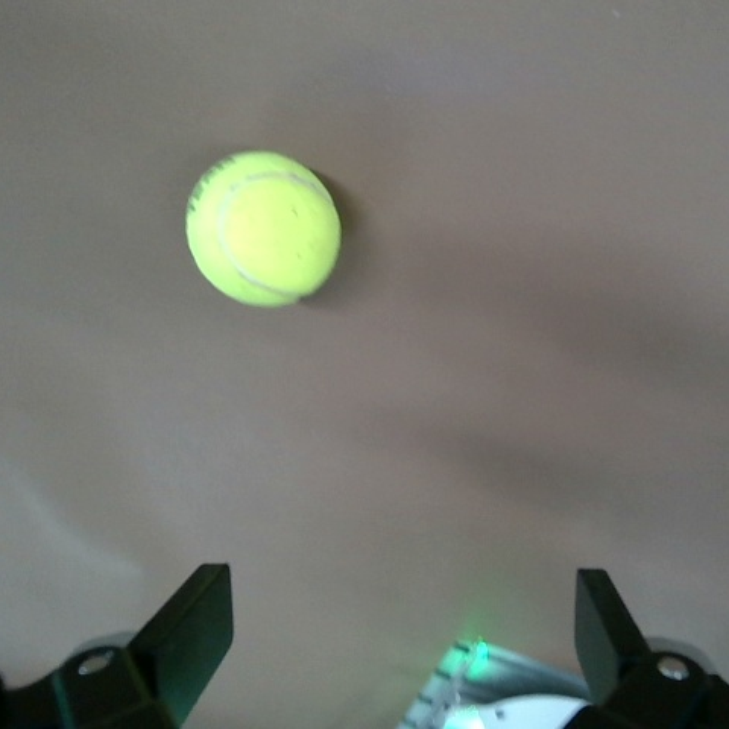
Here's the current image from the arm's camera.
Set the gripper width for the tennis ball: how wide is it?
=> about 6.5 cm
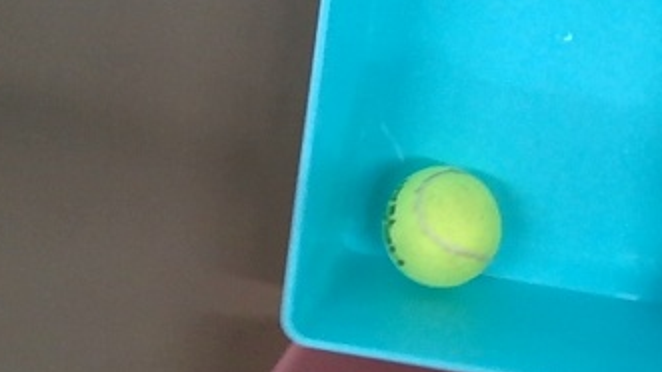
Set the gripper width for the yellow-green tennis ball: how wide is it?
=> about 6.3 cm
